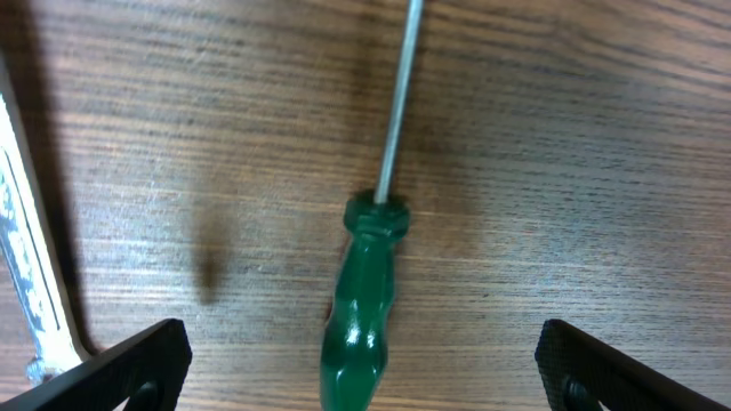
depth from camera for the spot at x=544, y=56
0.085 metres.
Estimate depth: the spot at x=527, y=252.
0.110 metres.
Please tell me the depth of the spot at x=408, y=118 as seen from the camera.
0.088 metres.
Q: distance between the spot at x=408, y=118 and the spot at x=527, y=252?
0.056 metres.
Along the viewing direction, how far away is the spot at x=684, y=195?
0.106 metres.
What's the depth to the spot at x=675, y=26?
0.085 metres.
